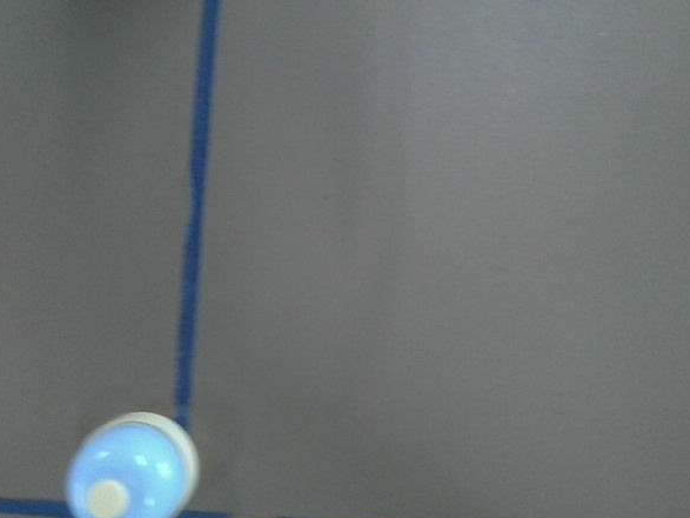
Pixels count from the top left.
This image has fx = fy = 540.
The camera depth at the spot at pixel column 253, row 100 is 30.6 cm.
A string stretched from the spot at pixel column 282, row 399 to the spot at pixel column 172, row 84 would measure 18.8 cm.
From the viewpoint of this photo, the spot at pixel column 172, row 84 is 30.7 cm away.
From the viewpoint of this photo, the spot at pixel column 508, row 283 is 30.3 cm away.
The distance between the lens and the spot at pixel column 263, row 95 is 30.6 cm.
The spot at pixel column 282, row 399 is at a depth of 30.4 cm.
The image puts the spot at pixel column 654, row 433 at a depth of 30.2 cm.
